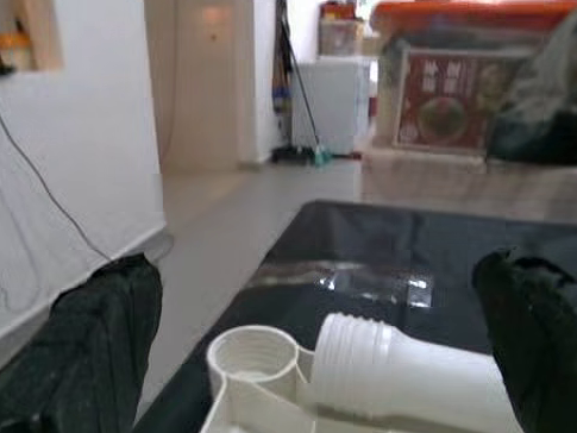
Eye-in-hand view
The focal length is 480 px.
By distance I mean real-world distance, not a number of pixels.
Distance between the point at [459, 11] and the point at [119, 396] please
97.8 centimeters
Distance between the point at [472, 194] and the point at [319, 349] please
80.7 centimeters
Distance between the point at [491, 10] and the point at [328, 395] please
86.7 centimeters
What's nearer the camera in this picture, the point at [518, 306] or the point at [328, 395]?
the point at [518, 306]
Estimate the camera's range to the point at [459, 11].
90.0 centimeters
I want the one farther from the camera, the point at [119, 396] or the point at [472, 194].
the point at [472, 194]
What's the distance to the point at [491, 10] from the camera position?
88.4 centimeters
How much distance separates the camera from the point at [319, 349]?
23.7 centimeters
